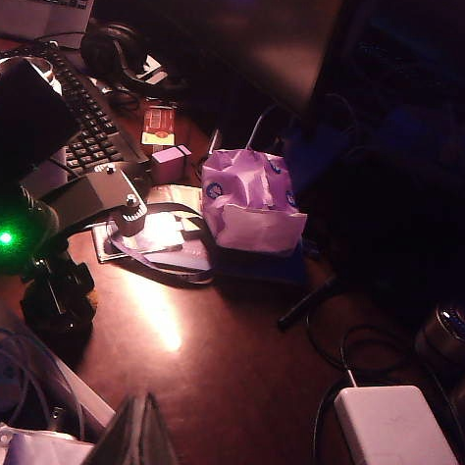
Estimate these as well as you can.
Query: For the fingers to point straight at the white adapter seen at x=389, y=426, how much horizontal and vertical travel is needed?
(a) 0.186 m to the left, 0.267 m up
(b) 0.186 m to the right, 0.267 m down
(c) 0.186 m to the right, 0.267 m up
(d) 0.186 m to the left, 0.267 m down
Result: b
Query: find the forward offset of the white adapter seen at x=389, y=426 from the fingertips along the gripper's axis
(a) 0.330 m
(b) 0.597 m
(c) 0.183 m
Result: c
